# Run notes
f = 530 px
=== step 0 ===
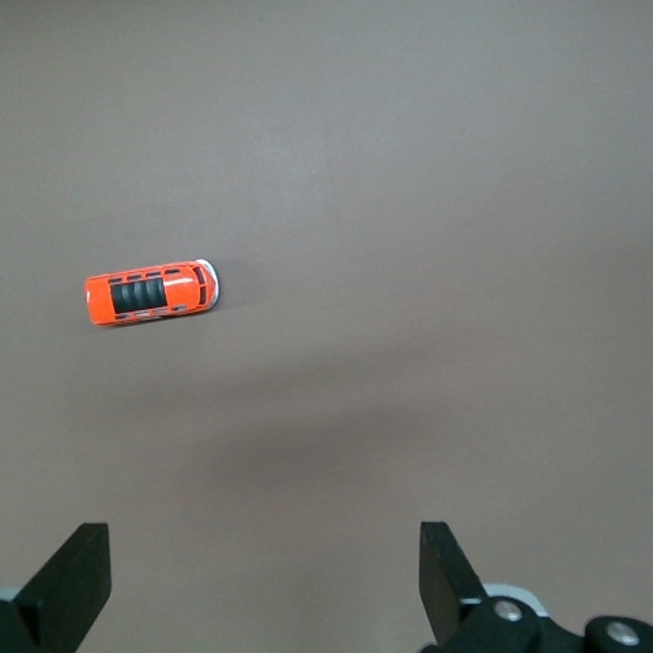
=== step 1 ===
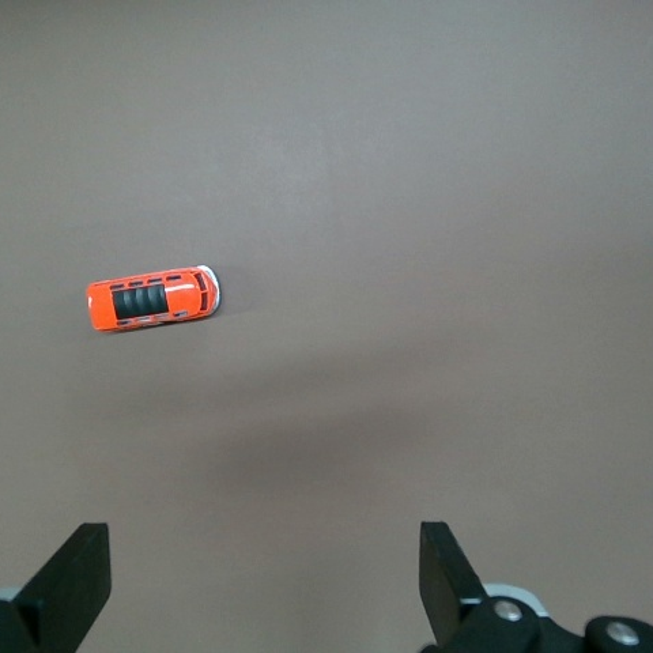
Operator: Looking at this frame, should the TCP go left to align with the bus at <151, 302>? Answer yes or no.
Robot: yes
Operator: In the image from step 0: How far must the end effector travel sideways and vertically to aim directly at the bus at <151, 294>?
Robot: left by 12.9 centimeters, then up by 6.8 centimeters
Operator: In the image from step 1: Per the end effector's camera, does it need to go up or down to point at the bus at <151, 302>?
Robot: up
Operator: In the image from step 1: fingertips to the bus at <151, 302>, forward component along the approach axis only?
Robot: approximately 34.1 centimeters
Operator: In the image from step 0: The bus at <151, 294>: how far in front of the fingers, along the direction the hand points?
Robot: approximately 33.9 centimeters
